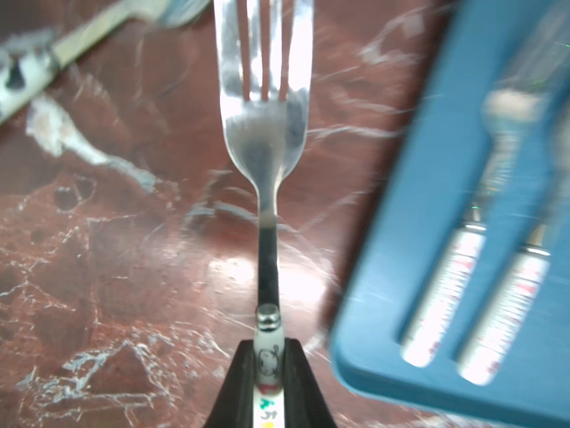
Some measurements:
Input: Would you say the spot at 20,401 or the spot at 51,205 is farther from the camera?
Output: The spot at 20,401.
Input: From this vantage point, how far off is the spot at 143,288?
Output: 13.5 cm.
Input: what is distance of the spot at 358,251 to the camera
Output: 14.5 cm.
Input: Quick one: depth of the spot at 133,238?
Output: 12.7 cm.
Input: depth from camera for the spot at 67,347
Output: 13.9 cm.
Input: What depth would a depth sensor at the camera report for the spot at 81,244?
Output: 12.4 cm.
